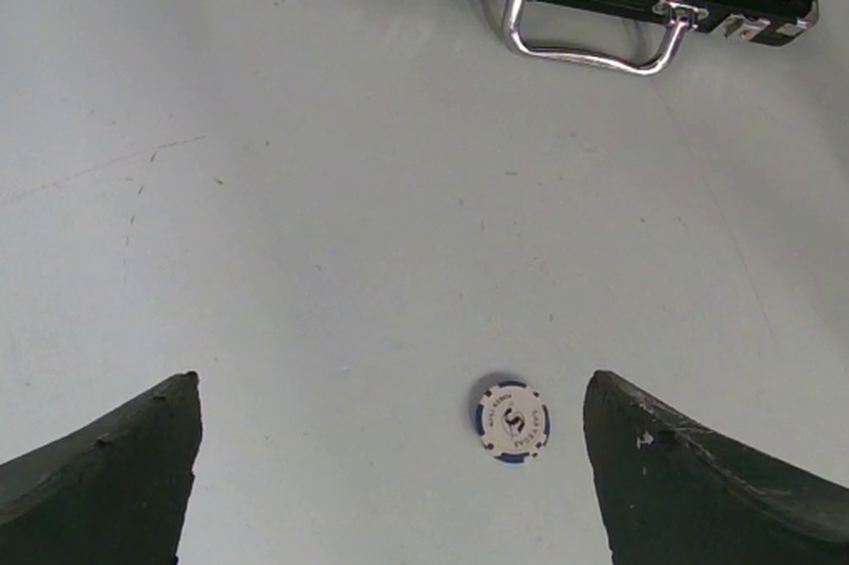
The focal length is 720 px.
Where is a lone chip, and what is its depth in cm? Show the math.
Location: (510, 420)
Endpoints: (508, 381), (517, 461)
Apparent size = √((517 − 508)² + (461 − 381)²) = 81 px
Real size ≈ 4.1 cm
Distance from the camera = focal length × real size / apparent size = 720 × 4.1 / 81 = 36.4 cm
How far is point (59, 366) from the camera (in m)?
0.330
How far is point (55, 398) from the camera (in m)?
0.327
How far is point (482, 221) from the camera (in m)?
0.398
